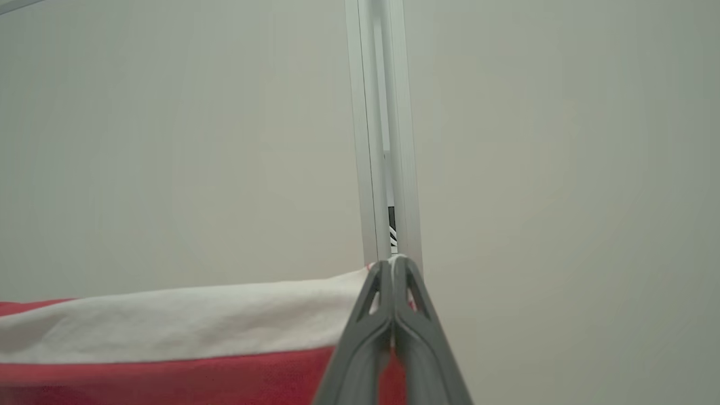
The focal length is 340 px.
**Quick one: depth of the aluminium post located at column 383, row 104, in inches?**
Roughly 19.2 in

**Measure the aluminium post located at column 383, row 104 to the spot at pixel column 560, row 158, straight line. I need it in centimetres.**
Roughly 24.7 cm

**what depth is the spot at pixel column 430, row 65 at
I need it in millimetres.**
Roughly 475 mm

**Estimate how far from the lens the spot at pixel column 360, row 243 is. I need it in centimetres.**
Roughly 48.0 cm

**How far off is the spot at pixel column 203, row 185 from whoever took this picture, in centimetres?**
Roughly 57.2 cm

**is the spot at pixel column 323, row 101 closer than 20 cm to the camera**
No

